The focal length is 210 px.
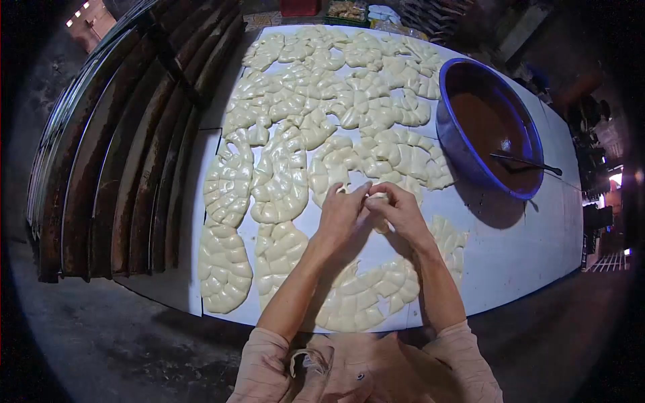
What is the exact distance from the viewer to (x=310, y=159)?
46.6 centimetres

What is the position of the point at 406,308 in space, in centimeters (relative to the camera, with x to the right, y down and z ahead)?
(19.8, 24.8, 41.0)

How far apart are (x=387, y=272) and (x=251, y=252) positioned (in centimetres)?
29.9

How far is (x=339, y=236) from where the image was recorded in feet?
1.10

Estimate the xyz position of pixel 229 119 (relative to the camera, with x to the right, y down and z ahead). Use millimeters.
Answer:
(-253, -225, 487)

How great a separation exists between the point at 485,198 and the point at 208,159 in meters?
0.78

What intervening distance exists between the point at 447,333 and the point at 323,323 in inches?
10.16

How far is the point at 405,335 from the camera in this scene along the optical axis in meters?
0.40

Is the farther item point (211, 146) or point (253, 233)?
point (211, 146)

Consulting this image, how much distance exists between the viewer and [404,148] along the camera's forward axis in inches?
18.55

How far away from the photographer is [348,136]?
0.47 meters

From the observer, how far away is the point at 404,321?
40.1 centimetres

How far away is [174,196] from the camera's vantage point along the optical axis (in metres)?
0.41

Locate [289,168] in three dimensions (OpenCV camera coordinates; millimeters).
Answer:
(-75, -77, 458)

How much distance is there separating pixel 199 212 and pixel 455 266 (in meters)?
0.64

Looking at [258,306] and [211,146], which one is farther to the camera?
[211,146]

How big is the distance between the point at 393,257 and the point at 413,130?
330 millimetres

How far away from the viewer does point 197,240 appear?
417mm

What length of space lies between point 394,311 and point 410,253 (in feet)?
0.46

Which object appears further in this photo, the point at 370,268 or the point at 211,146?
the point at 211,146

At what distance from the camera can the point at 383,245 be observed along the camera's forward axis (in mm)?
430
